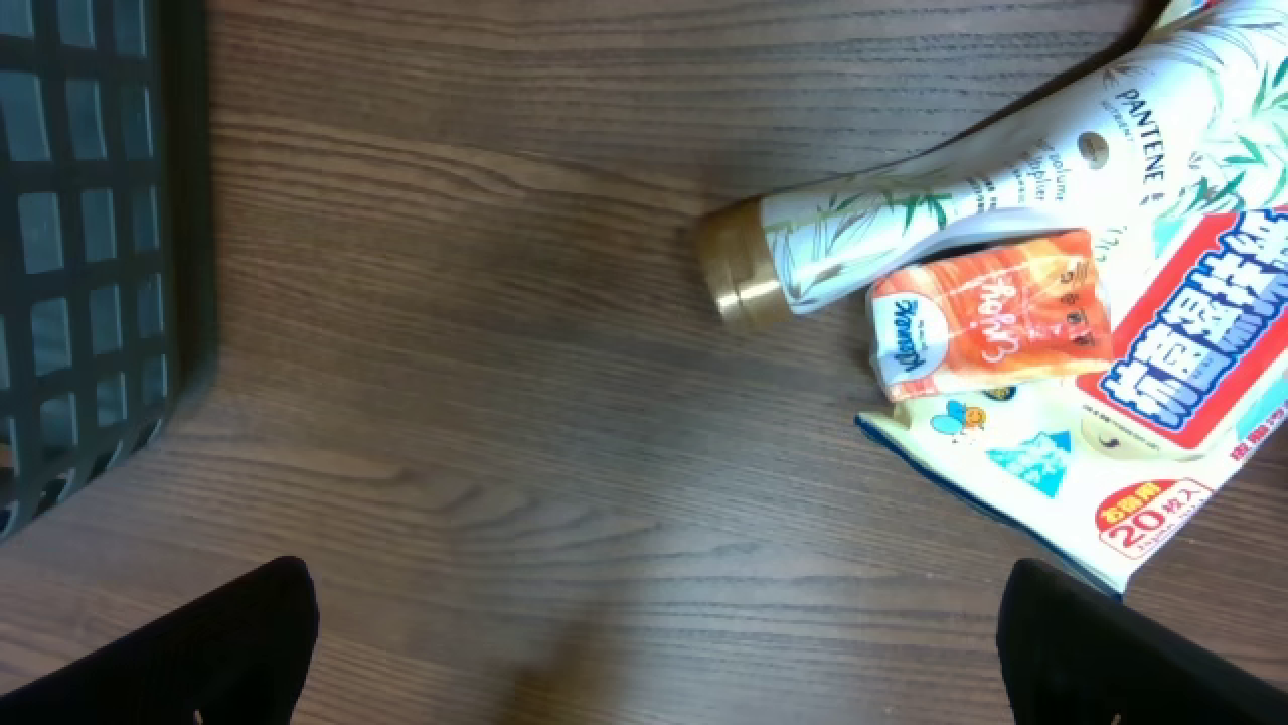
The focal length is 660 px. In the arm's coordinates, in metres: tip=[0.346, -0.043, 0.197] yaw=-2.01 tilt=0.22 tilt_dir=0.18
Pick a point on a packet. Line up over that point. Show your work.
Packet: at (991, 319)
Going straight down, the gripper lands at: (703, 315)
Error right in the picture ≈ 0.104 m
Error up in the picture ≈ 0.011 m
Picture right, in the arm's axes = (cos(yaw), sin(yaw)) = (cos(-2.01), sin(-2.01)) = (-0.425, -0.905)
Picture up, in the arm's axes = (-sin(yaw), cos(yaw)) = (0.905, -0.425)
Move = error right * picture right + error up * picture up = 0.104 * (-0.425, -0.905) + 0.011 * (0.905, -0.425) = (-0.034, -0.099) m
Goal = tip + move = (0.346, -0.043) + (-0.034, -0.099) = (0.312, -0.142) m
Length of the move = sqrt((-0.034)^2 + (-0.099)^2) = 0.105 m
Lined up before the move (within 0.02 m)? 0.105 >= 0.02, so no
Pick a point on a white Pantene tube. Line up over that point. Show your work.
White Pantene tube: at (1152, 143)
Going straight down, the gripper lands at: (703, 315)
Error right in the picture ≈ 0.138 m
Error up in the picture ≈ 0.070 m
Picture right, in the arm's axes = (cos(yaw), sin(yaw)) = (cos(-2.01), sin(-2.01)) = (-0.425, -0.905)
Picture up, in the arm's axes = (-sin(yaw), cos(yaw)) = (0.905, -0.425)
Move = error right * picture right + error up * picture up = 0.138 * (-0.425, -0.905) + 0.070 * (0.905, -0.425) = (0.005, -0.155) m
Goal = tip + move = (0.346, -0.043) + (0.005, -0.155) = (0.351, -0.198) m
Length of the move = sqrt(0.005^2 + (-0.155)^2) = 0.155 m
Lined up before the move (within 0.02 m)? 0.155 >= 0.02, so no
